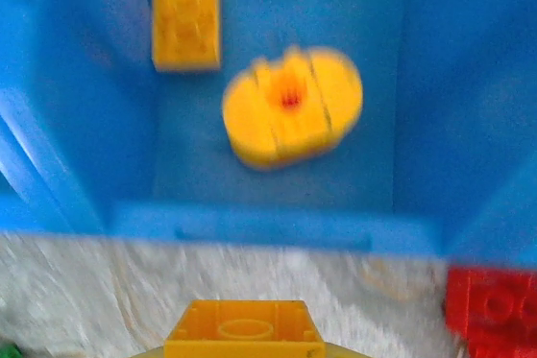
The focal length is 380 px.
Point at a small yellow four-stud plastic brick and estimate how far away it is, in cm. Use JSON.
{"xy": [185, 16], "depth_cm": 18.1}
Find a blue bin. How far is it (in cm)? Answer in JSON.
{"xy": [109, 146], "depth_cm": 14.2}
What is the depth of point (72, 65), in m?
0.11
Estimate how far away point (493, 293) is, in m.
0.17
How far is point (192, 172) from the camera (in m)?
0.20
